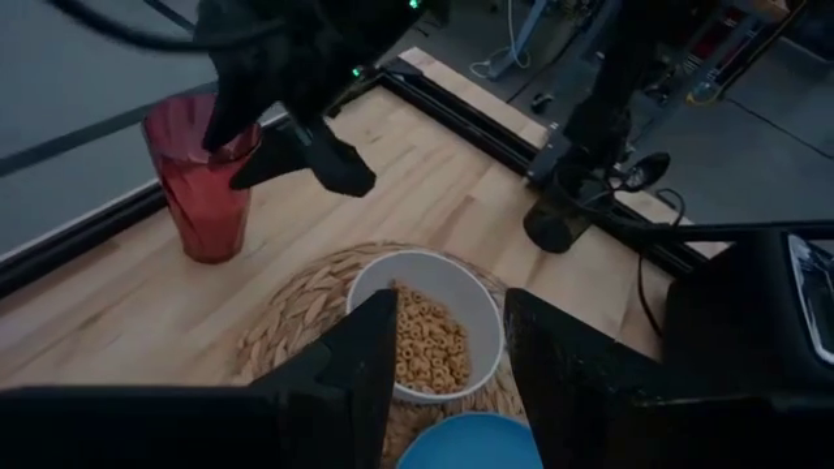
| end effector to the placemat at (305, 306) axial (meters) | 0.287 |
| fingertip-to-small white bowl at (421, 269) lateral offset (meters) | left by 0.010 |
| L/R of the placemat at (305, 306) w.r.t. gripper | left |
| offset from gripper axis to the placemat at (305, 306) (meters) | left by 0.129; down by 0.159 |
